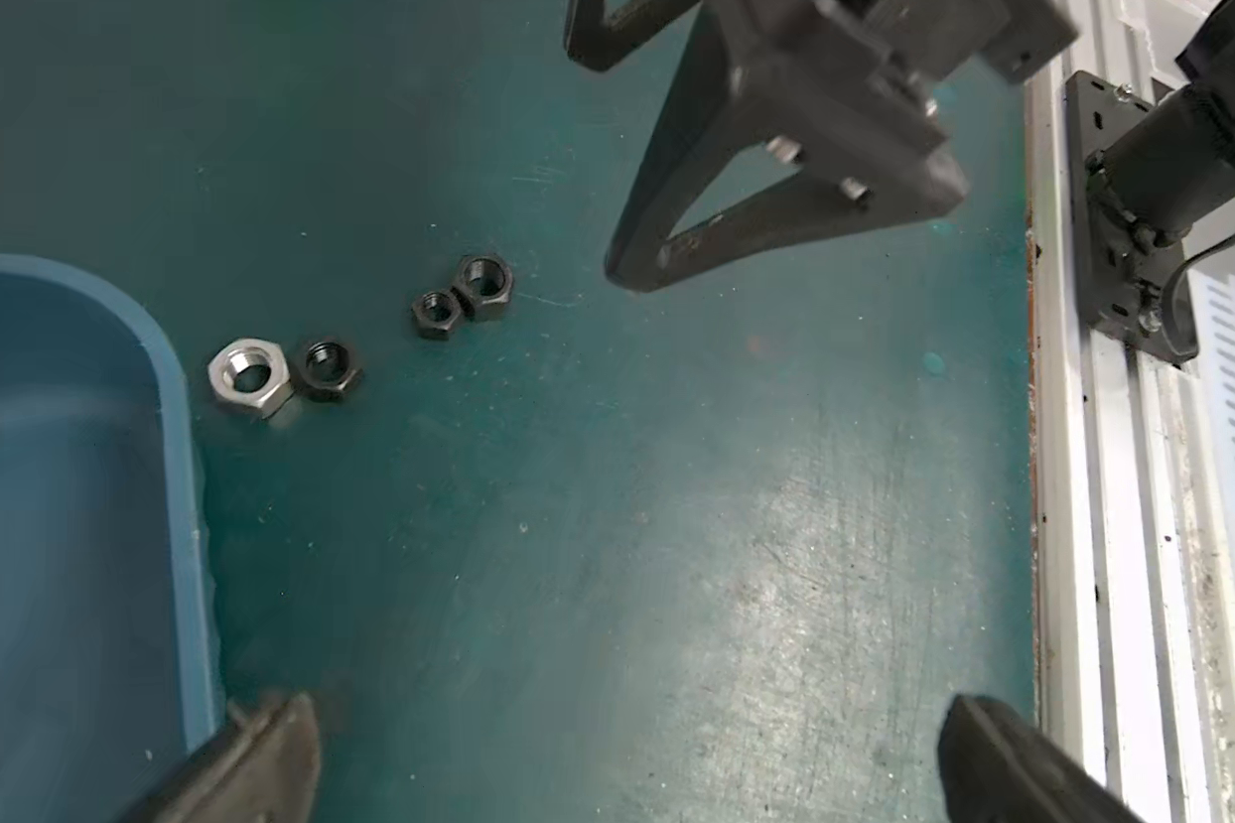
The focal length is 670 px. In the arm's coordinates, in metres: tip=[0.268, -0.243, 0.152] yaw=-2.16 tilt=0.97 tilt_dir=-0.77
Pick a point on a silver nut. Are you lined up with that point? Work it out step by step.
Silver nut: pixel (252, 385)
Spot straight below the gripper: (519, 732)
Error right in the image ≈ -0.102 m
Error up in the image ≈ 0.102 m
Image right, in the arm's axes = (cos(yaw), sin(yaw)) = (cos(-2.16), sin(-2.16)) = (-0.556, -0.831)
Image up, in the arm's axes = (-sin(yaw), cos(yaw)) = (0.831, -0.556)
Move = error right × image right + error up × image up = -0.102 × (-0.556, -0.831) + 0.102 × (0.831, -0.556) = (0.141, 0.028) m
Target = tip + move = (0.268, -0.243) + (0.141, 0.028) = (0.409, -0.215) m
Distance to move = √(0.141² + 0.028²) = 0.144 m
Lined up (within 0.02 m)? 0.144 ≥ 0.02, so no
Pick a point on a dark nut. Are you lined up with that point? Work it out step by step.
Dark nut: pixel (483, 278)
Spot straight below the gripper: (519, 732)
Error right in the image ≈ -0.026 m
Error up in the image ≈ 0.154 m
Image right, in the arm's axes = (cos(yaw), sin(yaw)) = (cos(-2.16), sin(-2.16)) = (-0.556, -0.831)
Image up, in the arm's axes = (-sin(yaw), cos(yaw)) = (0.831, -0.556)
Move = error right × image right + error up × image up = -0.026 × (-0.556, -0.831) + 0.154 × (0.831, -0.556) = (0.142, -0.064) m
Target = tip + move = (0.268, -0.243) + (0.142, -0.064) = (0.410, -0.307) m
Distance to move = √(0.142² + (-0.064)²) = 0.156 m
Lined up (within 0.02 m)? 0.156 ≥ 0.02, so no
